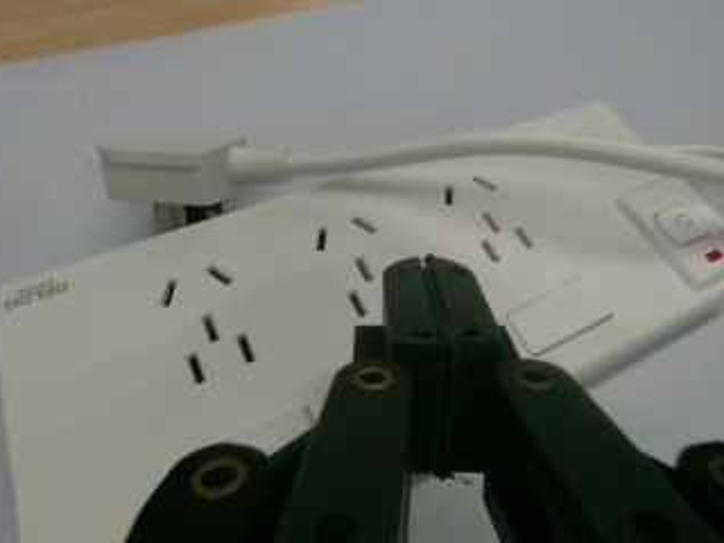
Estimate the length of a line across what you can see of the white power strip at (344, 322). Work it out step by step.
Physical size ≈ 20.8 cm
Edge pixels: (8, 429), (709, 207)
Size in the image = √((709 - 8)² + (429 - 207)²) = 735 px
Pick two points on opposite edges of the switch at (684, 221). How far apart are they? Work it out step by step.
Physical size ≈ 1.3 cm
Edge pixels: (677, 206), (694, 240)
Size in the image = √((694 - 677)² + (240 - 206)²) = 38 px
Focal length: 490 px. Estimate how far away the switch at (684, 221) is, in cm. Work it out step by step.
Depth = focal length × physical size / size in the image = 490 × 1.3 / 38 = 16.8 cm
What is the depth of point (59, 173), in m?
0.178
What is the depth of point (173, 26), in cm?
26.0
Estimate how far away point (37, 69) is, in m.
0.205
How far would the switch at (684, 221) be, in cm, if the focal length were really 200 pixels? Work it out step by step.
Depth = focal length × physical size / size in the image = 200 × 1.3 / 38 = 6.8 cm
